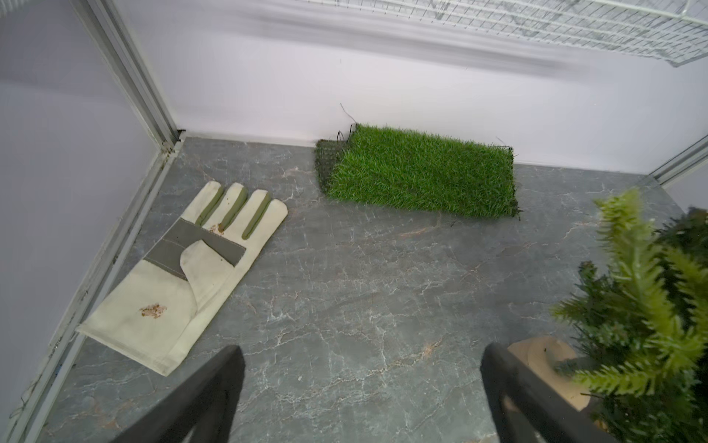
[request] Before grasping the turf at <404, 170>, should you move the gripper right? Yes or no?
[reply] Yes
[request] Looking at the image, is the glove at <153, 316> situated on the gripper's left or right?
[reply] Left
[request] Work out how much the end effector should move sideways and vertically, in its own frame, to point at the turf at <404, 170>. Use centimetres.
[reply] 8.6 cm to the right, 4.2 cm down
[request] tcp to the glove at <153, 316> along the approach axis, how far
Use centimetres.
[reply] Roughly 16.2 cm
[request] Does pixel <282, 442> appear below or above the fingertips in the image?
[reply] Below
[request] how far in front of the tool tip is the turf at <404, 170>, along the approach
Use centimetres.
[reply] Roughly 37.8 cm
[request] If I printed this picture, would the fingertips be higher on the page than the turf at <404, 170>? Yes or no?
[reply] No
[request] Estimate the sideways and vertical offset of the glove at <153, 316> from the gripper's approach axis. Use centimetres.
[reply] 25.3 cm to the left, 15.2 cm down
